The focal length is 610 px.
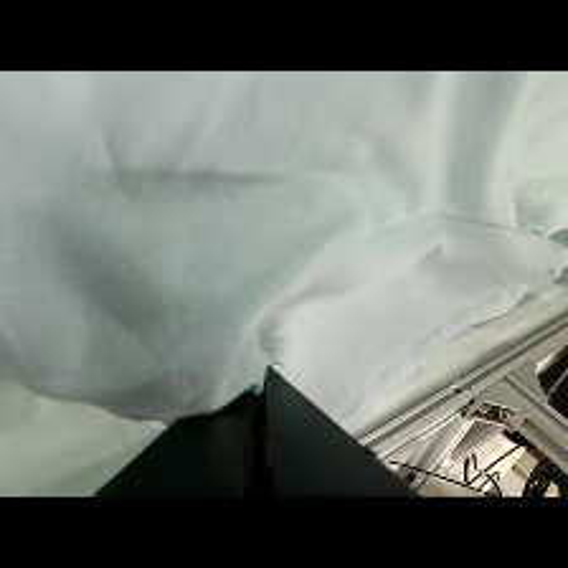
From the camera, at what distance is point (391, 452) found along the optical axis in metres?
0.347

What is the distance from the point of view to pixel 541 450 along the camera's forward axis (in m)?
0.405

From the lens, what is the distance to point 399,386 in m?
0.329

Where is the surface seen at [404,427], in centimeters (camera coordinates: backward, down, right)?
(-35.4, 7.8, 8.1)

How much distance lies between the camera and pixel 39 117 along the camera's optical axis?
0.099 metres

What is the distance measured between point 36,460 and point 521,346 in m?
0.367

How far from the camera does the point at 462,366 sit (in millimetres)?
378

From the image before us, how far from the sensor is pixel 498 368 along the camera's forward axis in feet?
1.338

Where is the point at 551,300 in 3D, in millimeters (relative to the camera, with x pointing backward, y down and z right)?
(-434, 5, 204)

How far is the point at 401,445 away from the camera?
0.352 m

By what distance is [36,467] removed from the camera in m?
0.168

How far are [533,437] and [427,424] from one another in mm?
89

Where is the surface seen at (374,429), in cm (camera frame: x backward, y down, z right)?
(-34.0, 7.6, 6.1)

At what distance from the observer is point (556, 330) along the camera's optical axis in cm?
47.2
